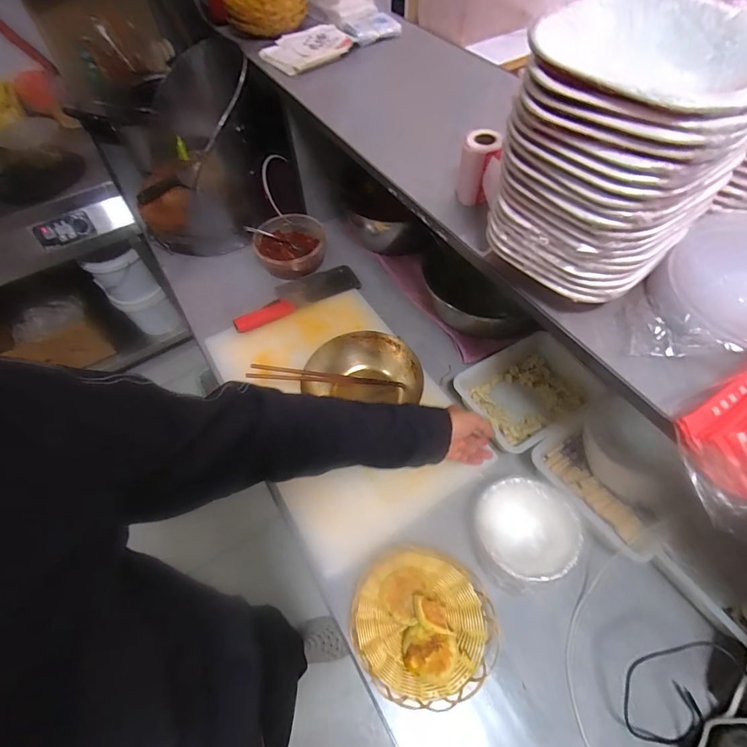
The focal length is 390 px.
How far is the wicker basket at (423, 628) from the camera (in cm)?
57.8
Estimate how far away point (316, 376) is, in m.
0.738
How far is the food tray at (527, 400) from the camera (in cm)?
75.8
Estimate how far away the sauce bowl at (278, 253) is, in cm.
95.4
